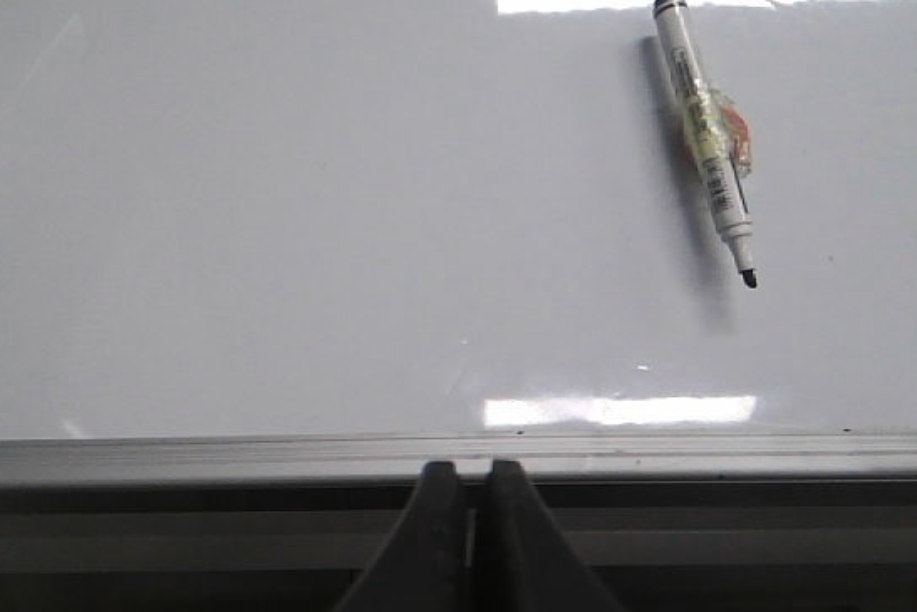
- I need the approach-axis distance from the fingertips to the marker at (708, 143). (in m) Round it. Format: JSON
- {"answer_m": 0.25}
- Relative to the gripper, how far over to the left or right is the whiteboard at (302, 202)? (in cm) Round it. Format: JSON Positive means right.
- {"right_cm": -7}
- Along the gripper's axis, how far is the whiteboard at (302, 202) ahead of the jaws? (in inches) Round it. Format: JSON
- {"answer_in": 10}
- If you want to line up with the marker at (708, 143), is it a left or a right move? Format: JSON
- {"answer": "right"}
